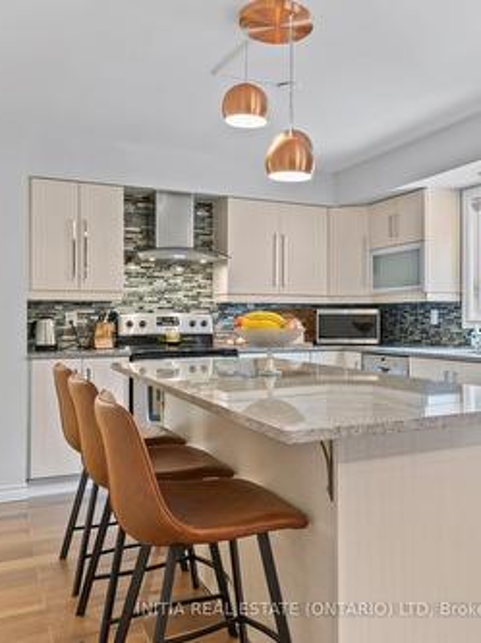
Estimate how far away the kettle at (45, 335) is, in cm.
430.9
